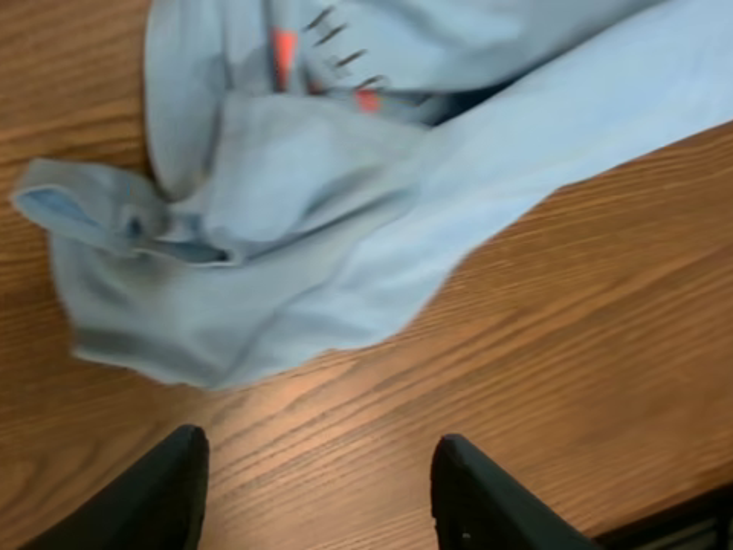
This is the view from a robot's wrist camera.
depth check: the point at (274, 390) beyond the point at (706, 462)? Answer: No.
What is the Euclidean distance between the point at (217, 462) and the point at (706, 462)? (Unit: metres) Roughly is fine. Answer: 0.37
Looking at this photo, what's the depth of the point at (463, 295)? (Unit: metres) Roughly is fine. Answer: 0.30
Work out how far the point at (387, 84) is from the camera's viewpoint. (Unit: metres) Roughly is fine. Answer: 0.25
